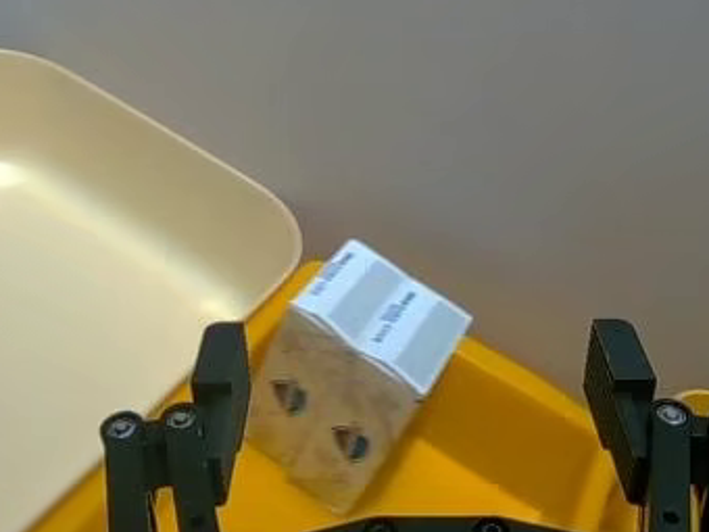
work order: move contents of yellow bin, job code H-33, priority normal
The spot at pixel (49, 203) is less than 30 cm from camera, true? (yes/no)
No
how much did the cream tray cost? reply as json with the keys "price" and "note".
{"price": null, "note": "can't tell the price from a photo"}
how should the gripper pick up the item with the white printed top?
grip its sides gently
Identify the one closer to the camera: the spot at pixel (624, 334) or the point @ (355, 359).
The spot at pixel (624, 334)
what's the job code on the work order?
the job code is H-33.
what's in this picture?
a black two-fingered gripper is held over a yellow container with a brown and white box-shaped item in it, next to a cream tray on a grey surface.
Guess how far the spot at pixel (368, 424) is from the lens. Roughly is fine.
37 cm
